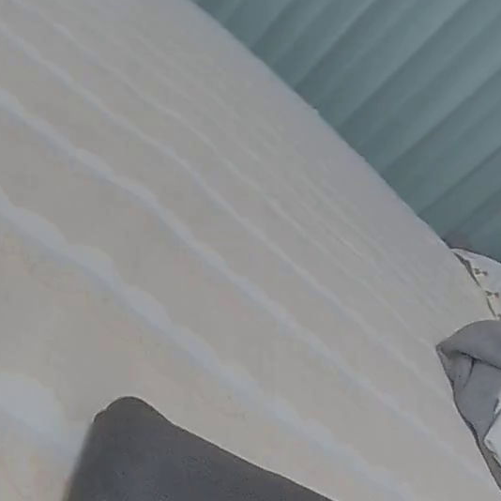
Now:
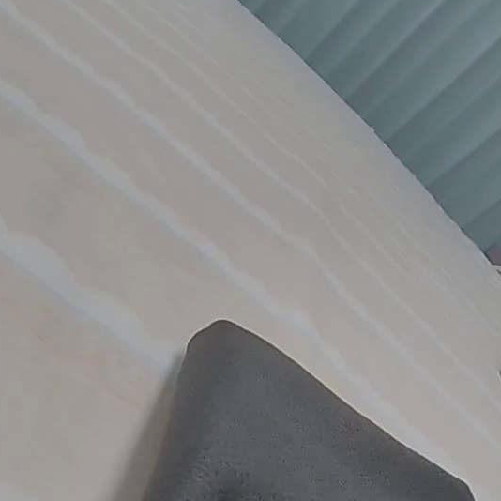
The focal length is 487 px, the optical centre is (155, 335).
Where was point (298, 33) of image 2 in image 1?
[246, 17]
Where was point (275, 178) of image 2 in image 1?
[131, 127]
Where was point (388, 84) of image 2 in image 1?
[341, 66]
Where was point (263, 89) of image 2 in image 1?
[162, 53]
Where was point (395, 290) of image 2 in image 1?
[287, 249]
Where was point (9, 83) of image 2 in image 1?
out of view
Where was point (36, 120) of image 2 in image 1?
out of view
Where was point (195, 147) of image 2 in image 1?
[16, 91]
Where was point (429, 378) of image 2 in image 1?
[314, 342]
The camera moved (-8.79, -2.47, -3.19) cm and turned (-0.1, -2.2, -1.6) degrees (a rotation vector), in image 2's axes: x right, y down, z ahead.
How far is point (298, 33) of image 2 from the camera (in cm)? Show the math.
Match in image 1: (246, 17)
Lens distortion: too large to triangulate
Estimated depth ≈ 128.7 cm
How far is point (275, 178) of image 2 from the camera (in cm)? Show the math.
Match in image 1: (131, 127)
Lens distortion: too large to triangulate
Estimated depth ≈ 34.1 cm
